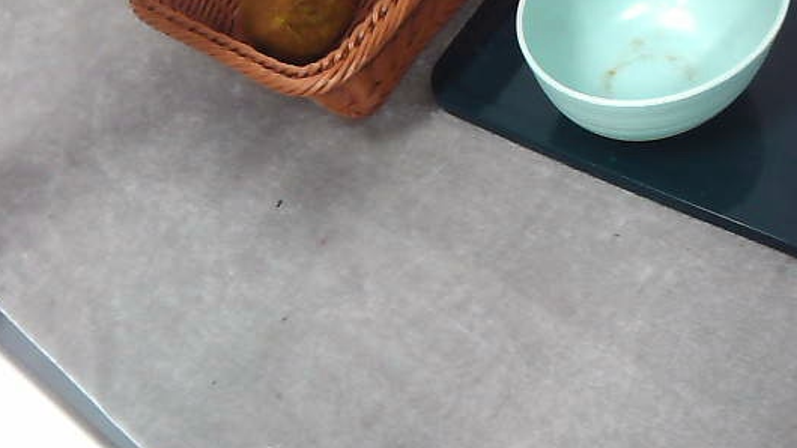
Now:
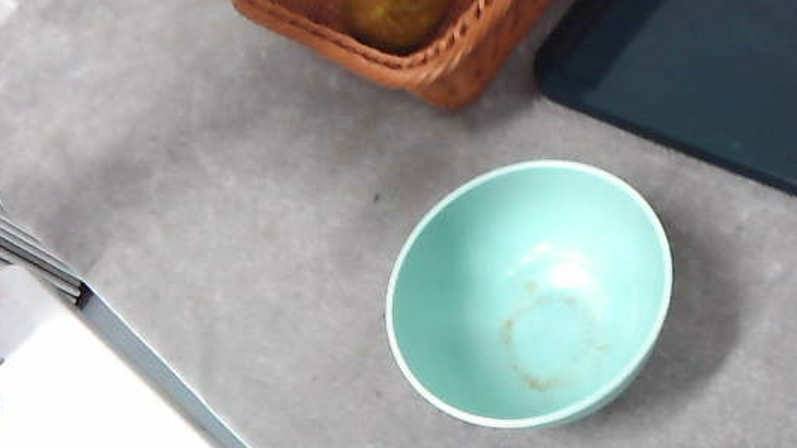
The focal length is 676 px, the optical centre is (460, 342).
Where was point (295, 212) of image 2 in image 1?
[197, 217]
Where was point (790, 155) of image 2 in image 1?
[661, 168]
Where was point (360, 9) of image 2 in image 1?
[260, 19]
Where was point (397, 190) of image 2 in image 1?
[300, 196]
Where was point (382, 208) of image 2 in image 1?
[285, 213]
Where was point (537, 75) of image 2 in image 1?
[434, 89]
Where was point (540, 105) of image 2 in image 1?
[438, 118]
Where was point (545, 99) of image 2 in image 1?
[442, 112]
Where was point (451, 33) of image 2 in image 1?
[346, 43]
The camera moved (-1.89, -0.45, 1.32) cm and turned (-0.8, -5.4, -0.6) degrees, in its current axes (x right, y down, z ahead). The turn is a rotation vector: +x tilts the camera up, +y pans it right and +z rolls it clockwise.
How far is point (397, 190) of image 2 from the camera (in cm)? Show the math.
Match in image 1: (300, 196)
Lens distortion: small
With the camera's turn undone = (300, 196) rotated by (0.8, 5.4, 0.6) degrees = (367, 187)
Disparity in x = 367 - 397 = -30 px
Pixels from centre = 367 - 460 = -93 px
Depth = (focal length * move right - pixels from centre * move ahead) / disparity = (676 * (-1.89) - (-93) * 1.32) / (-30) = (-1277.64 - (-122.76)) / (-30) = -1154.88 / (-30) = 38.5 cm
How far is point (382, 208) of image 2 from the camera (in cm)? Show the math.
Match in image 1: (285, 213)
Lens distortion: small
With the camera's turn undone = (285, 213) rotated by (0.8, 5.4, 0.6) degrees = (353, 204)
Disparity in x = 353 - 382 = -29 px
Pixels from centre = 353 - 460 = -107 px
Depth = (focal length * move right - pixels from centre * move ahead) / disparity = (676 * (-1.89) - (-107) * 1.32) / (-29) = (-1277.64 - (-141.24)) / (-29) = -1136.4 / (-29) = 39.2 cm
